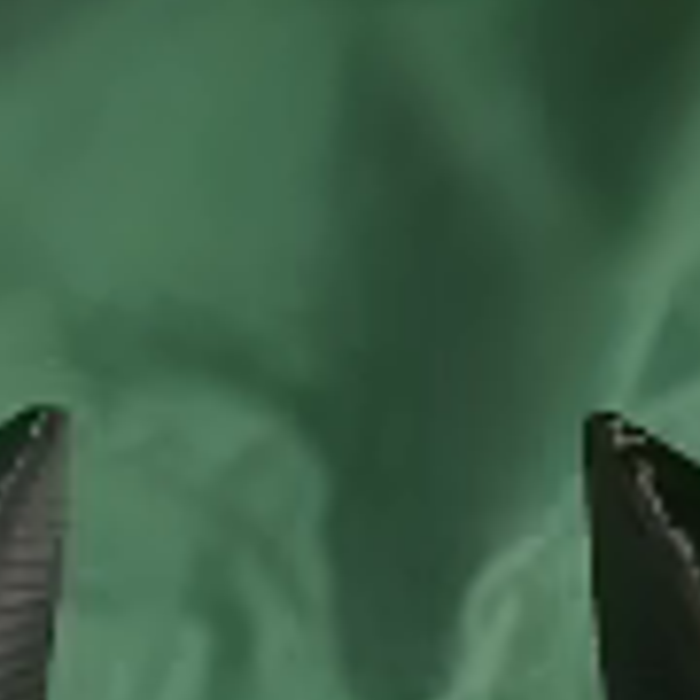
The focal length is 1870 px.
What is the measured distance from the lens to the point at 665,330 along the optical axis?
38.7 centimetres

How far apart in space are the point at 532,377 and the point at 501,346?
0.040 ft

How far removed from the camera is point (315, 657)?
349mm

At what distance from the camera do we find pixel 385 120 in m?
0.292

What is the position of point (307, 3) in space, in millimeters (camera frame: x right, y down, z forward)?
(-6, -50, 268)

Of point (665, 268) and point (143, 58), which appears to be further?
point (665, 268)

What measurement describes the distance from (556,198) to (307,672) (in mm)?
99

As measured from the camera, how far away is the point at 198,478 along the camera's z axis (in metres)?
0.301

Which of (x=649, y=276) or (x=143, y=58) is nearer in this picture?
(x=143, y=58)

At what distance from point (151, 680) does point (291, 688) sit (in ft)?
0.129

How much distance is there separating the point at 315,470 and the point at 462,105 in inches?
2.67

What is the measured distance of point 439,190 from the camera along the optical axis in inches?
12.21

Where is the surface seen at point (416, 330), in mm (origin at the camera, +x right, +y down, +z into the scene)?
(11, -3, 323)

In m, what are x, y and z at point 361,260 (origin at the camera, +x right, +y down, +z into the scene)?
(0.002, -0.015, 0.305)

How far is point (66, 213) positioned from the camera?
0.255 metres

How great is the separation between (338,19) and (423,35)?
0.020 m

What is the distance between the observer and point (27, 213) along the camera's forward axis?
0.250m

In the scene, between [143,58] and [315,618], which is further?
[315,618]

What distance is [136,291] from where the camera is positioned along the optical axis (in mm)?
271

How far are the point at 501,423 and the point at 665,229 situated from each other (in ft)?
0.161

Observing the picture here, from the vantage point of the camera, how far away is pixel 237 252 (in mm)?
282
